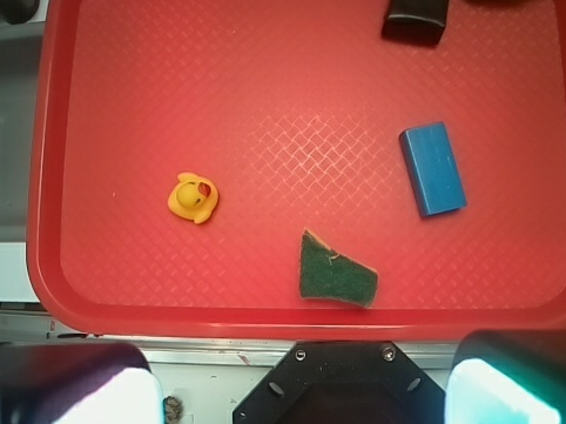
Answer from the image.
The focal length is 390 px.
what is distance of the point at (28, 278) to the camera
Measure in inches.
Relative to the camera, the point at (28, 278) sits at a depth of 11.1 in.

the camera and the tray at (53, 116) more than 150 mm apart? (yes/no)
yes

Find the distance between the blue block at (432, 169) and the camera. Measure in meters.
The camera is separated from the blue block at (432, 169) by 0.255 m.

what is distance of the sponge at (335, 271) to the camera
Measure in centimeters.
The sponge at (335, 271) is at a depth of 23.9 cm.

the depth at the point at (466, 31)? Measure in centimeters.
The point at (466, 31) lies at roughly 27.9 cm from the camera.

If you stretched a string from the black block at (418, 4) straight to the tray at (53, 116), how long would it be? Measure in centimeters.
A string stretched from the black block at (418, 4) to the tray at (53, 116) would measure 27.4 cm.

